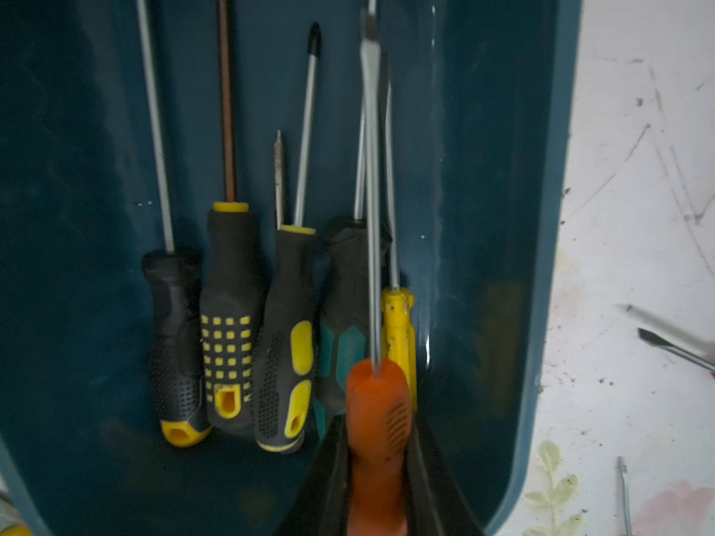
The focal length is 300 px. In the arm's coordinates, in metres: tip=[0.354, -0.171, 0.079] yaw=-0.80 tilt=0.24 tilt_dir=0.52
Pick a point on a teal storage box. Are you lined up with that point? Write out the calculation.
Teal storage box: pixel (58, 218)
Going straight down, the gripper lands at: (377, 431)
Gap right in the image ≈ -0.108 m
Gap up in the image ≈ 0.061 m
Image right, in the arm's axes = (cos(yaw), sin(yaw)) = (cos(-0.80), sin(-0.80)) = (0.697, -0.717)
Image up, in the arm's axes = (-sin(yaw), cos(yaw)) = (0.717, 0.697)
Move = gap right × image right + gap up × image up = -0.108 × (0.697, -0.717) + 0.061 × (0.717, 0.697) = (-0.032, 0.120) m
Target = tip + move = (0.354, -0.171) + (-0.032, 0.120) = (0.322, -0.051) m
Length of the move = √((-0.032)² + 0.120²) = 0.124 m
Lined up (within 0.02 m)? 0.124 ≥ 0.02, so no
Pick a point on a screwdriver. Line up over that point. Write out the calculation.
Screwdriver: pixel (171, 266)
Going straight down, the gripper lands at: (377, 431)
Gap right in the image ≈ -0.081 m
Gap up in the image ≈ 0.041 m
Image right, in the arm's axes = (cos(yaw), sin(yaw)) = (cos(-0.80), sin(-0.80)) = (0.697, -0.717)
Image up, in the arm's axes = (-sin(yaw), cos(yaw)) = (0.717, 0.697)
Move = gap right × image right + gap up × image up = -0.081 × (0.697, -0.717) + 0.041 × (0.717, 0.697) = (-0.027, 0.087) m
Target = tip + move = (0.354, -0.171) + (-0.027, 0.087) = (0.327, -0.084) m
Length of the move = √((-0.027)² + 0.087²) = 0.091 m
Lined up before the move (within 0.02 m)? 0.091 ≥ 0.02, so no
